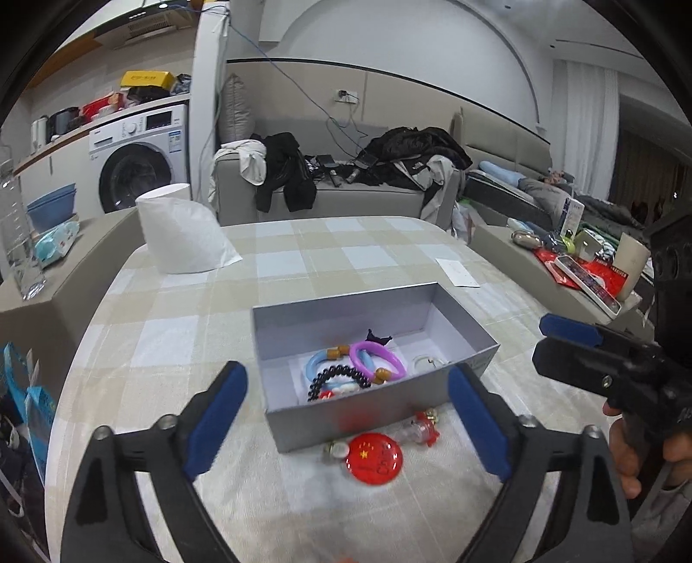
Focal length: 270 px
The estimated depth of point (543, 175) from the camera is 2370 millimeters.
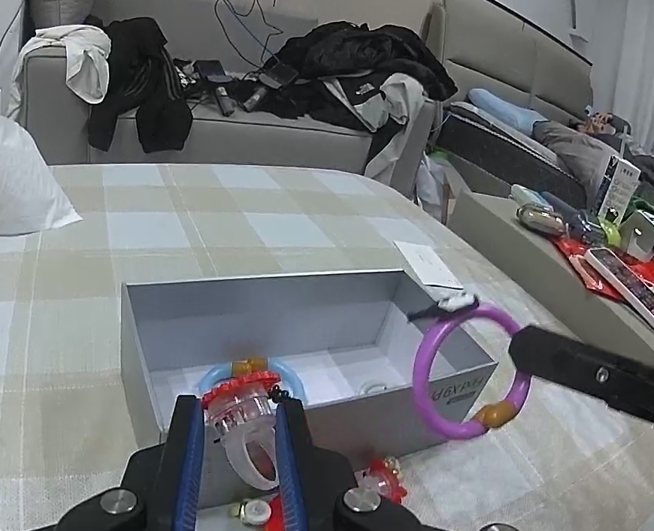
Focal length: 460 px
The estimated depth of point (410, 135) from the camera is 1579 millimeters.
